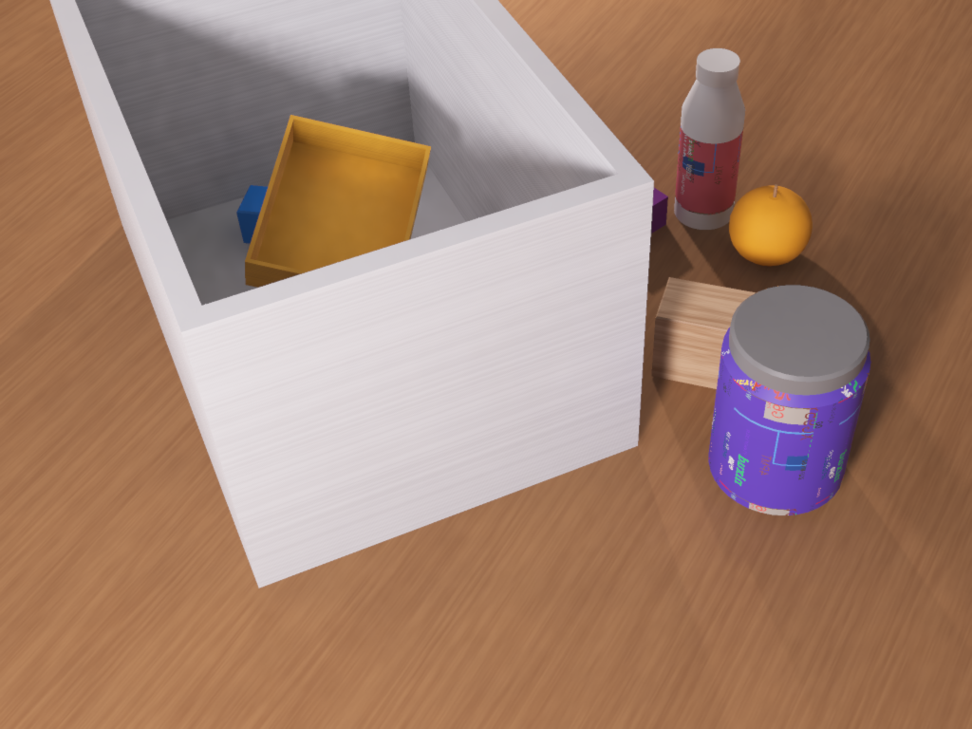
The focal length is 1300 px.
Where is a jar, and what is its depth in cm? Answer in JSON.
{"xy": [788, 399], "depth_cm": 73.2}
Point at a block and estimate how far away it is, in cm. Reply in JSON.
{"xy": [693, 330], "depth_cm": 85.3}
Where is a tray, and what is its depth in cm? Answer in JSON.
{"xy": [334, 199], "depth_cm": 88.3}
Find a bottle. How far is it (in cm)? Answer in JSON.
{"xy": [710, 142], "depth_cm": 94.1}
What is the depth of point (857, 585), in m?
0.773
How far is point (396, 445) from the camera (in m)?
0.755
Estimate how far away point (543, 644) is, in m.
0.755
